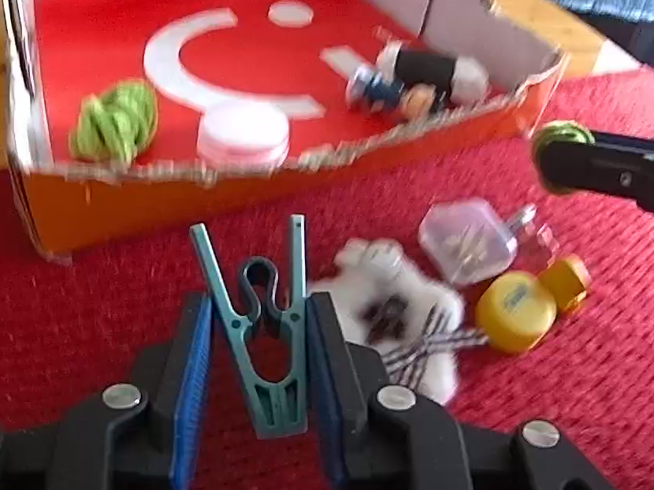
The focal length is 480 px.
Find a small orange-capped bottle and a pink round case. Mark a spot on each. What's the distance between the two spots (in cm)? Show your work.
Small orange-capped bottle: pixel (565, 281), depth ≈ 16.3 cm
Pink round case: pixel (243, 131), depth ≈ 20.0 cm
Offset in the image plane ≈ 14.3 cm
Depth offset = 20.0 − 16.3 = 3.7 cm
Distance = √(offset in the image plane² + depth offset²) = √(14.3² + 3.7²) = 14.8 cm
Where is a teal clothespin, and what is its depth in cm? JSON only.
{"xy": [263, 332], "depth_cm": 11.7}
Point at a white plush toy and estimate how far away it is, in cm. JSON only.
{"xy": [395, 317], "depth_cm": 15.1}
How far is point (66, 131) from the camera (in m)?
0.22
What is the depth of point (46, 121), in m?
0.22
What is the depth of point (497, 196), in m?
0.22
